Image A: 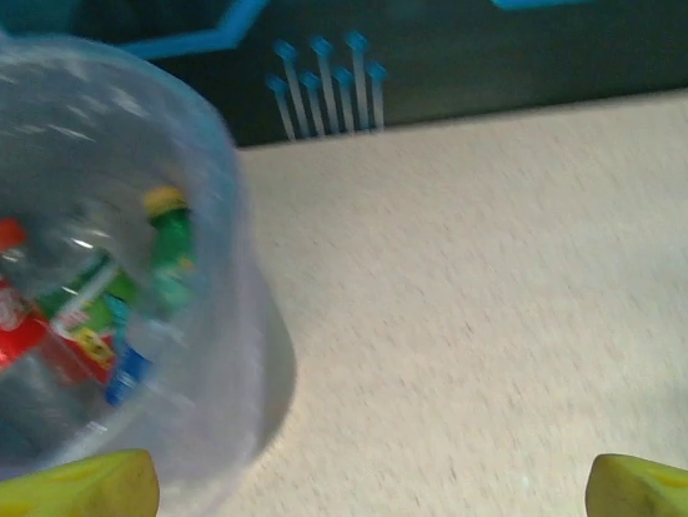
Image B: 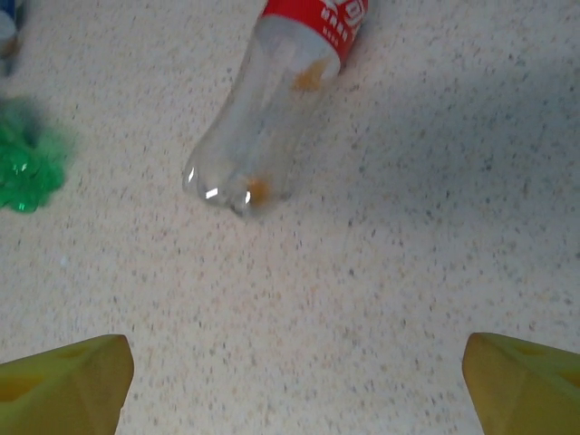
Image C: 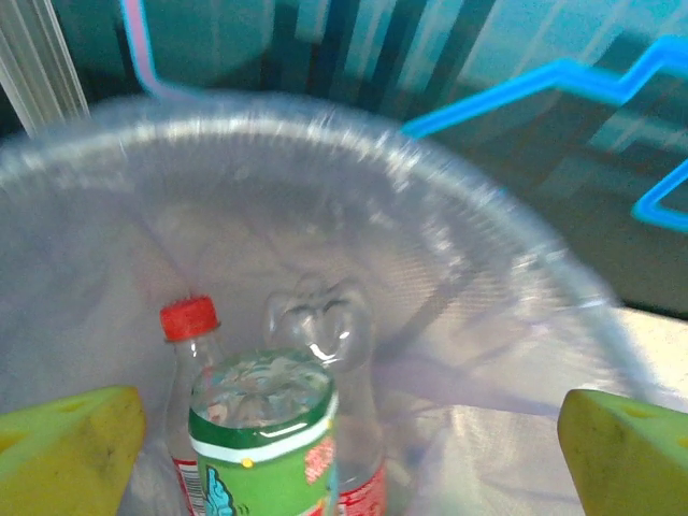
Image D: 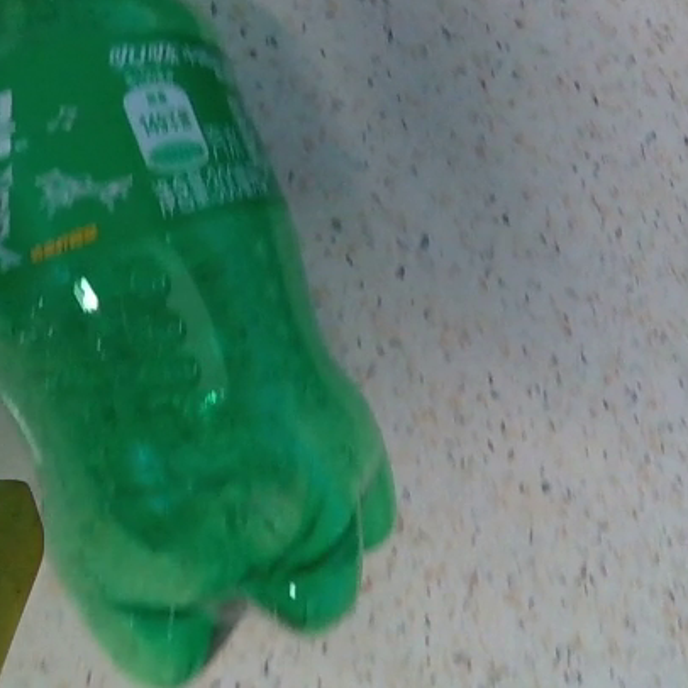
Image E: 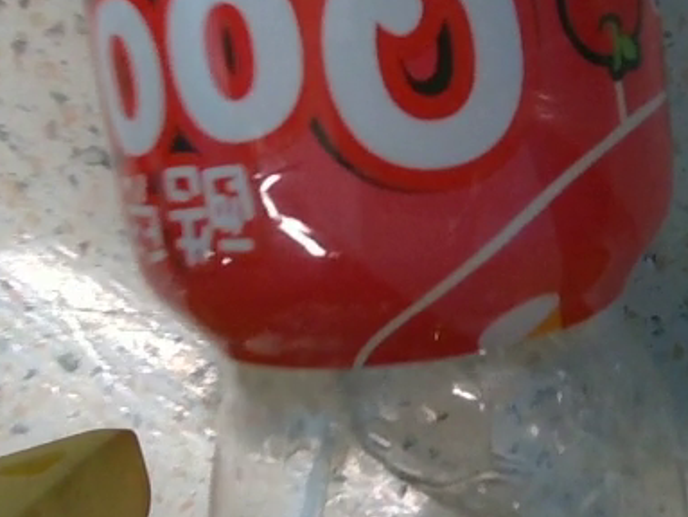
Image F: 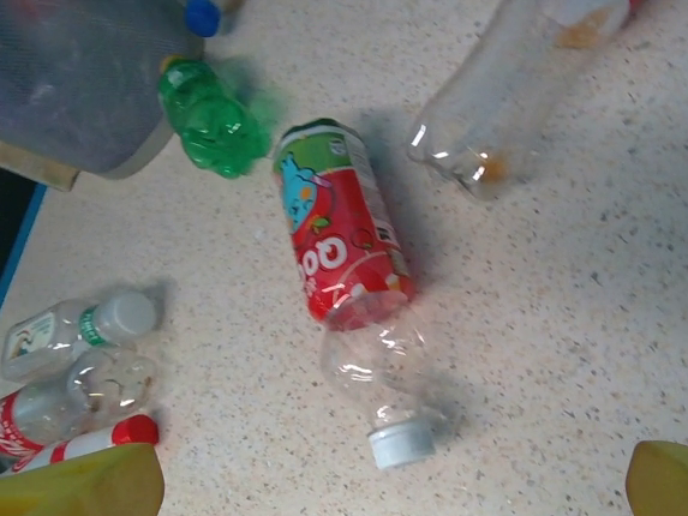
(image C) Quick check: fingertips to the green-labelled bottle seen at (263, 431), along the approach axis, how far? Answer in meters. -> 0.041 m.
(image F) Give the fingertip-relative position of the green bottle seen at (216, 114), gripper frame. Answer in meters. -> Left 0.136 m, then up 0.036 m, then forward 0.322 m.
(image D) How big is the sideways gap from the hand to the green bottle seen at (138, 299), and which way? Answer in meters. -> Left 0.034 m.
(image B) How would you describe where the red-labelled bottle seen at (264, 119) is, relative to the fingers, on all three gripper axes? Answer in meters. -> Left 0.019 m, then up 0.031 m, then forward 0.160 m.
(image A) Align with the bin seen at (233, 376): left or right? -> Left.
